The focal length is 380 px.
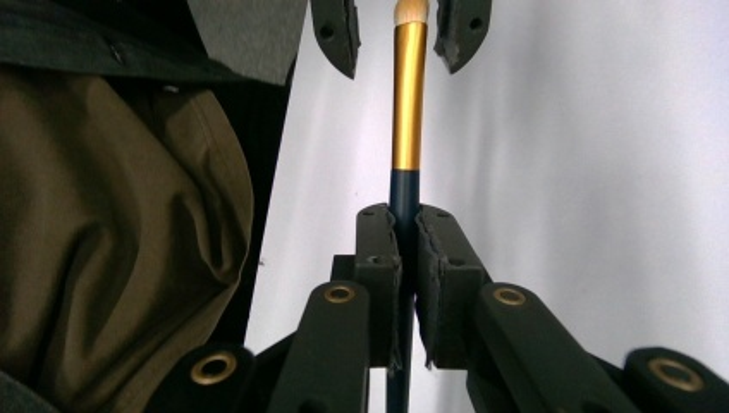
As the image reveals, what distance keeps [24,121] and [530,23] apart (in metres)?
0.314

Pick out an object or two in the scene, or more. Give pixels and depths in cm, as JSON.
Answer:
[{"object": "makeup brush", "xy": [410, 95], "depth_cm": 8.2}]

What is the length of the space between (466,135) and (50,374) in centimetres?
28.9

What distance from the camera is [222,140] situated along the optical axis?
0.995 ft

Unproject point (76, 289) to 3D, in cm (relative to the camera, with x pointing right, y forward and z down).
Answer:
(-18.6, 24.0, 5.4)

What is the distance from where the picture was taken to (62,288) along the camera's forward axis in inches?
9.31

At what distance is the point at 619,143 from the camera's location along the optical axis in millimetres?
183

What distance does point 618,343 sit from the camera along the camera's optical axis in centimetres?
15.4

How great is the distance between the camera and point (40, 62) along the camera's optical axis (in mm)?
242

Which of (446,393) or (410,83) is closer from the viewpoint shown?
(410,83)

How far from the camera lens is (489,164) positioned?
187mm

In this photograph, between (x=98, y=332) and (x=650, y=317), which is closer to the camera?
(x=650, y=317)

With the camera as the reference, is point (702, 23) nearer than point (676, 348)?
No

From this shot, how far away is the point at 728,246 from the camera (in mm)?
162

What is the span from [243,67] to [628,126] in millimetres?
1005

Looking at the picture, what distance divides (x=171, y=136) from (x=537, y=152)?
0.916ft

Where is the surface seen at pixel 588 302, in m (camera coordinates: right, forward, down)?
(0.097, 0.161, 0.041)

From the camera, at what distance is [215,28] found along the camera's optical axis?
3.504 ft
